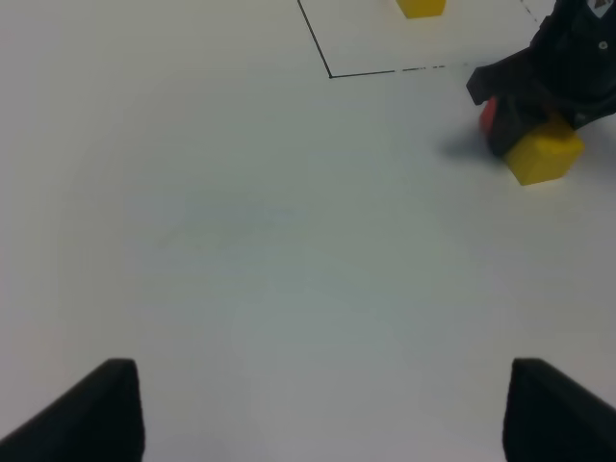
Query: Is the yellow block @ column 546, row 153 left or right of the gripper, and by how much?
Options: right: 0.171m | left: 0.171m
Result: right: 0.171m
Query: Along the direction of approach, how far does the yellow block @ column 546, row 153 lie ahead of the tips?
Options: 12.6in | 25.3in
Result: 12.6in
